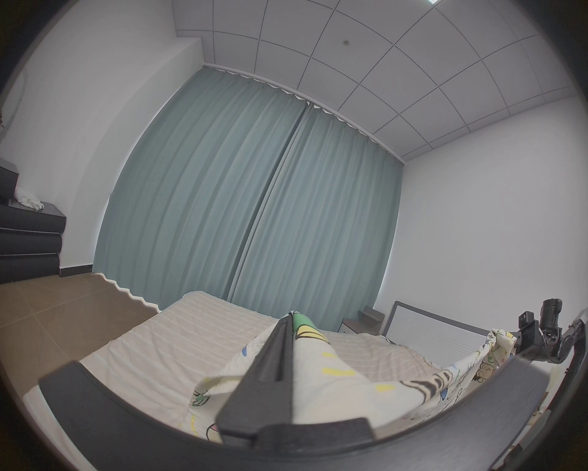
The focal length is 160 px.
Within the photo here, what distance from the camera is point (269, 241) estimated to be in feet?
4.902

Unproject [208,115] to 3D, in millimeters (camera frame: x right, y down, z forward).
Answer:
(-930, -1318, 1359)

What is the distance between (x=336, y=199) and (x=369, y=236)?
62.2 cm

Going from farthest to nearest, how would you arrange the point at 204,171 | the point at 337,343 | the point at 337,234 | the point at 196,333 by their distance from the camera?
1. the point at 337,234
2. the point at 204,171
3. the point at 337,343
4. the point at 196,333

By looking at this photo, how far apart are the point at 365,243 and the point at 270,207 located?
118.5 cm

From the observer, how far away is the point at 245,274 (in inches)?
55.77

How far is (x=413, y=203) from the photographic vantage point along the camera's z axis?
5.761 feet

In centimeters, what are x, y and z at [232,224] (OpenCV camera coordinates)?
(-56.2, -9.4, 141.7)

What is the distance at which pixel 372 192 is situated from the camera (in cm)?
187.3

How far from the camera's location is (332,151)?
1.745 metres

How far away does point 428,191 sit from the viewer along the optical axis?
1.554 m

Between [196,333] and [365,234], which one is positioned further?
[365,234]

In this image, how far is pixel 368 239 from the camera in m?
1.821

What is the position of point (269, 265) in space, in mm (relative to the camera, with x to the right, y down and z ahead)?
(-219, 292, 1491)

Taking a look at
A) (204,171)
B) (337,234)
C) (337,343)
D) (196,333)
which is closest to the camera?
(196,333)

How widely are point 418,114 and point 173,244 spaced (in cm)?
298.5

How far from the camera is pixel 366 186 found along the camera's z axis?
72.85 inches

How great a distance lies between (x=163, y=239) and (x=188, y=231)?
26.7cm

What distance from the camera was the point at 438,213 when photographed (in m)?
1.353

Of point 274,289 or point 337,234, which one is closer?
point 274,289

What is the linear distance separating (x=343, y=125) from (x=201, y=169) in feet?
6.095

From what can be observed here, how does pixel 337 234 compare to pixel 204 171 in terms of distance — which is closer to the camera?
pixel 204 171

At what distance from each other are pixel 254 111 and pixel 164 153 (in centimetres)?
108.0
